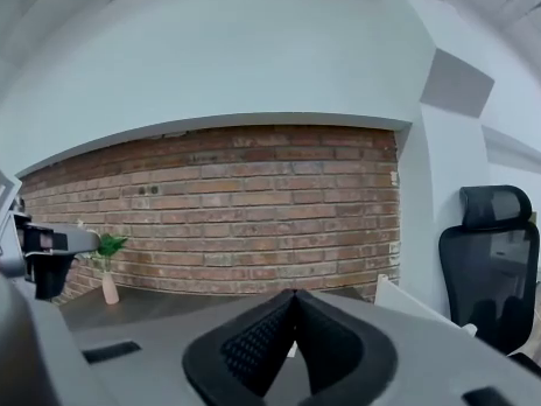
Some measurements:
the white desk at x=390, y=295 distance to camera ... 19.2 in
